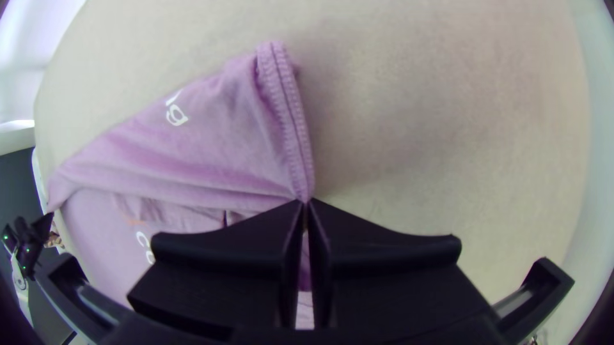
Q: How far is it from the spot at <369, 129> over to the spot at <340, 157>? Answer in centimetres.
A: 2.2 cm
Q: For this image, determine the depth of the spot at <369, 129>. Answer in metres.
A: 0.116 m
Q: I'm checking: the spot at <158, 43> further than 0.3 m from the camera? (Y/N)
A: N
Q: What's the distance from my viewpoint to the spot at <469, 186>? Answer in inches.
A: 4.4 in
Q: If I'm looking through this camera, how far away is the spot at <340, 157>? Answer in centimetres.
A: 12.1 cm
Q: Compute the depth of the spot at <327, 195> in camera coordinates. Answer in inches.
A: 4.9 in
